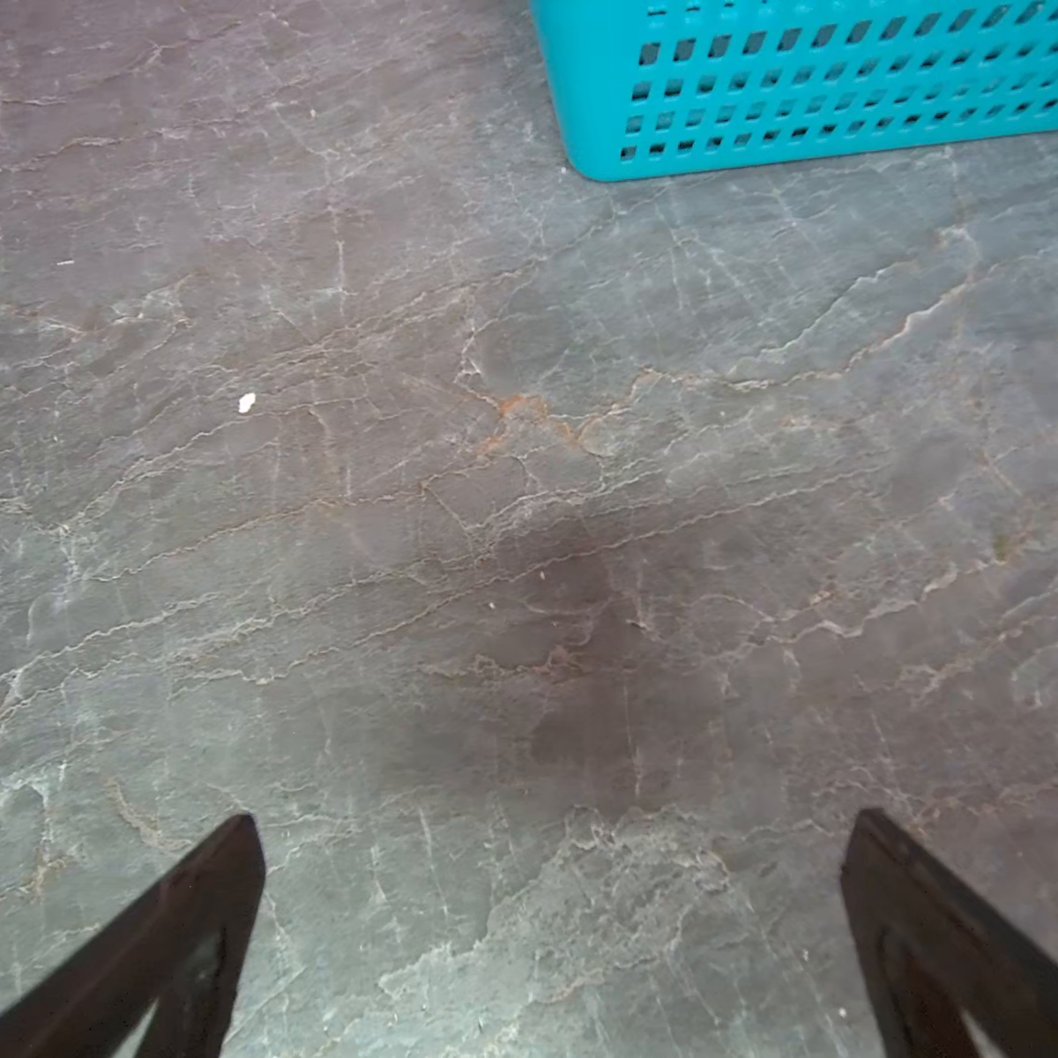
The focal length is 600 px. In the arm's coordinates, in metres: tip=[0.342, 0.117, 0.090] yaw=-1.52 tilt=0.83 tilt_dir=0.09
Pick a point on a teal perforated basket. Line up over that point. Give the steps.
Teal perforated basket: pixel (687, 85)
Where the gripper would land: (561, 815)
Offset right in the image ≈ 0.043 m
Offset up in the image ≈ 0.202 m
Image right, in the arm's axes = (cos(yaw), sin(yaw)) = (cos(-1.52), sin(-1.52)) = (0.051, -0.999)
Image up, in the arm's axes = (-sin(yaw), cos(yaw)) = (0.999, 0.051)
Move = offset right × image right + offset up × image up = 0.043 × (0.051, -0.999) + 0.202 × (0.999, 0.051) = (0.204, -0.033) m
Target = tip + move = (0.342, 0.117) + (0.204, -0.033) = (0.546, 0.084) m
Length of the move = √(0.204² + (-0.033)²) = 0.207 m
Lined up before the move (within 0.02 m)? 0.207 ≥ 0.02, so no
